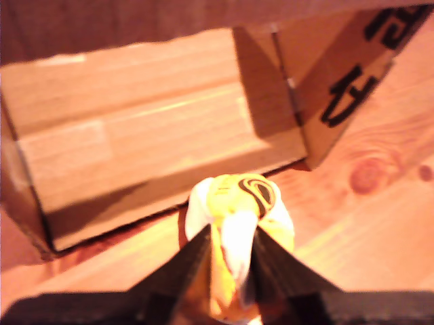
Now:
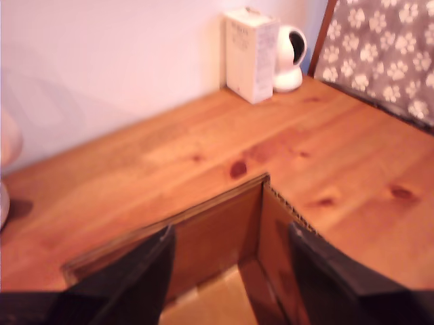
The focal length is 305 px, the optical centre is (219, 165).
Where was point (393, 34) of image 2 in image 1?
out of view
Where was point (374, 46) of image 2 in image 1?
out of view
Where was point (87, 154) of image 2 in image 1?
out of view
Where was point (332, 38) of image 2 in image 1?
out of view
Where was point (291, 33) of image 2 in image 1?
out of view
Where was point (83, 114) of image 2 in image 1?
out of view
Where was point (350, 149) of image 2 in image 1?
out of view
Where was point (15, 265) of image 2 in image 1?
out of view
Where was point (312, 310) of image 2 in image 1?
on the gripper
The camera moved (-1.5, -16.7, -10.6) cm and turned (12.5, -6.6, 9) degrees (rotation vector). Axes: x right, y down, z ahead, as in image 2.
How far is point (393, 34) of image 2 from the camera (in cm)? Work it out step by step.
In image 1: out of view, so can't triangulate
Depth by eye ≈ 51.8 cm
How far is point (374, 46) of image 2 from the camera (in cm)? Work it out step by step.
In image 1: out of view, so can't triangulate
Depth by eye ≈ 55.1 cm
